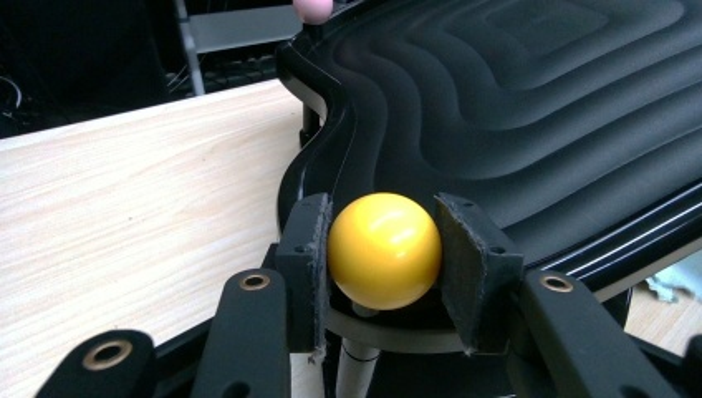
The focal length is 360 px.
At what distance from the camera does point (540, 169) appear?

Depth: 12.7 cm.

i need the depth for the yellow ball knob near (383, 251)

Estimated at 8.5 cm.

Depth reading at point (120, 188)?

29.9 cm or so.

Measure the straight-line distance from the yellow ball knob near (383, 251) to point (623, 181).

About 8.5 cm apart.

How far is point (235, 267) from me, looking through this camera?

The camera is 24.9 cm from point (235, 267).

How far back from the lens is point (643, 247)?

The depth is 9.5 cm.

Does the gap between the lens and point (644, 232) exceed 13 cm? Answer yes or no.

no

